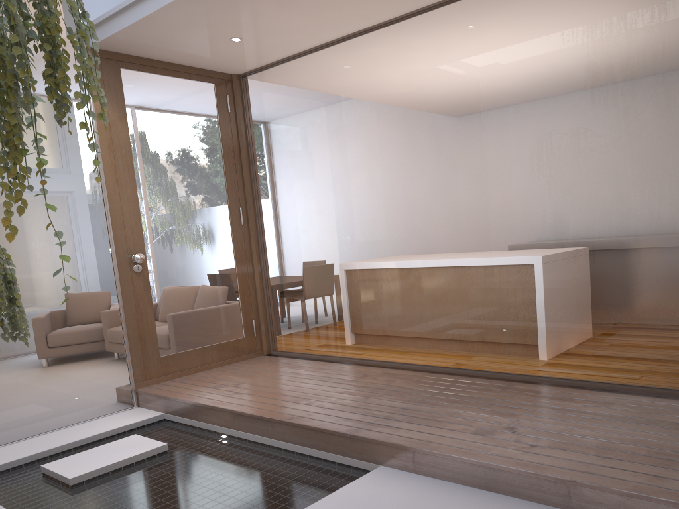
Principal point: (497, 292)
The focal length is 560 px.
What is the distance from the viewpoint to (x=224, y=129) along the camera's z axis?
4.72 meters

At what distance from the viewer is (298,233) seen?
467cm

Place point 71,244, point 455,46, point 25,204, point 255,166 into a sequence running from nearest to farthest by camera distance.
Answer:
point 25,204
point 455,46
point 71,244
point 255,166

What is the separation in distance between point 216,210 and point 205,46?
129 cm

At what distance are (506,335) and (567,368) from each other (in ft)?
1.55

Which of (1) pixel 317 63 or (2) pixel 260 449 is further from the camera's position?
(1) pixel 317 63

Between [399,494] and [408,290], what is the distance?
185 cm

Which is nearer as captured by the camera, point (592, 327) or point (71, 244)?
point (592, 327)

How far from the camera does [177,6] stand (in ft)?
11.0

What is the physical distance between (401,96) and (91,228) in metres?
2.36

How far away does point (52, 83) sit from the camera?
54.9 inches

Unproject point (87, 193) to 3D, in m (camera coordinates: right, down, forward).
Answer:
(-2.88, -0.69, 3.90)

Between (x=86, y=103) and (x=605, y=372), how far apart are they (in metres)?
2.71

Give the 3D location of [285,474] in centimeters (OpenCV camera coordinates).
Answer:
(-108, 95, 291)

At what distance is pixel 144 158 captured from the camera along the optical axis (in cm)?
421

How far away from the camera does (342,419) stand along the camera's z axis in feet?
10.2

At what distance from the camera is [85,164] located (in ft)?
12.8

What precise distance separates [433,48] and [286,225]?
2.02 meters

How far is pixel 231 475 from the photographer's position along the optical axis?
2945 millimetres

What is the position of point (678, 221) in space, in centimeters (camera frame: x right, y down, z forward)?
(95, -38, 295)

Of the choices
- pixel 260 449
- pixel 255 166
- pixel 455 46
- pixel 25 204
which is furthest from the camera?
pixel 255 166

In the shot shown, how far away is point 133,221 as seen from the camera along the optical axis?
4146mm

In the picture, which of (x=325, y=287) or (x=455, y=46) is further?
(x=325, y=287)
